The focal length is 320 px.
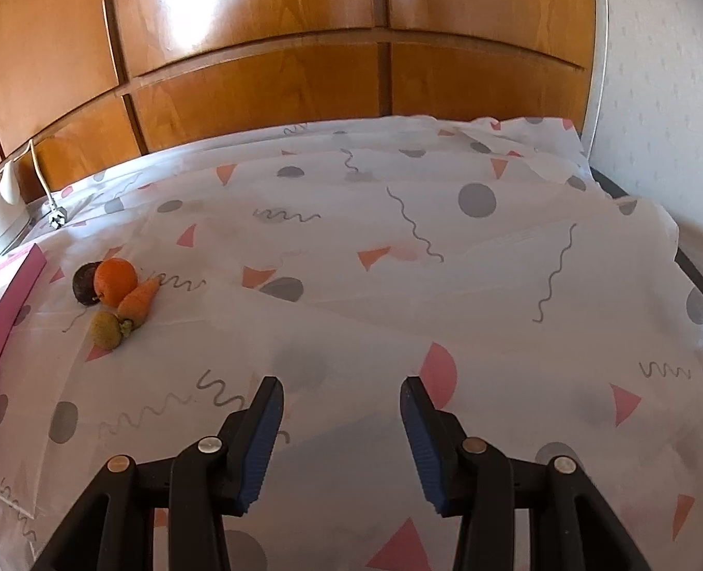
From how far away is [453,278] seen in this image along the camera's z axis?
0.658 ft

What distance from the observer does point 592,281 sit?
0.183 meters

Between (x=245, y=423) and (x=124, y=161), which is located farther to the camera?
(x=124, y=161)

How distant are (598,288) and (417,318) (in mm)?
144

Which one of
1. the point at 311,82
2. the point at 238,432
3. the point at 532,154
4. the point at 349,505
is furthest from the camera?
the point at 311,82

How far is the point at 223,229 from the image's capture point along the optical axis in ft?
0.865

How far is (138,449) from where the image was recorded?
4.82 inches

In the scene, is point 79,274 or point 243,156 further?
point 243,156

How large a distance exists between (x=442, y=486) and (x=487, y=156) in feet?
1.166

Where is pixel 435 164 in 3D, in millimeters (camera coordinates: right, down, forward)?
(87, -126, 305)

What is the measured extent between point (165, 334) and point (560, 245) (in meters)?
0.280

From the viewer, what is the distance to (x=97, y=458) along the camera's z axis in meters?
0.113

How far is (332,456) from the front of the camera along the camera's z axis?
0.124 meters

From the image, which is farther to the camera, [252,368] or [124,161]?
[124,161]

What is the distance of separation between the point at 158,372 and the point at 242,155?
315 mm

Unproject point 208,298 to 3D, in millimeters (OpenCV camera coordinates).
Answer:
(-98, 8, 202)

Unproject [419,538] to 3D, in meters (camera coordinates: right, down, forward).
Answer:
(0.028, 0.100, 0.094)

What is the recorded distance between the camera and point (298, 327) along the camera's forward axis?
178mm

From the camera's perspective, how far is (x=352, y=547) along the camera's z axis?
0.093 metres

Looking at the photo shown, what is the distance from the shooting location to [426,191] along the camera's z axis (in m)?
0.245

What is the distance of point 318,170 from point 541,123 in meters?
0.299

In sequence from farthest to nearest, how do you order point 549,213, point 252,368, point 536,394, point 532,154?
point 532,154 > point 549,213 > point 252,368 > point 536,394

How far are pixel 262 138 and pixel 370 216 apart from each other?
9.85 inches
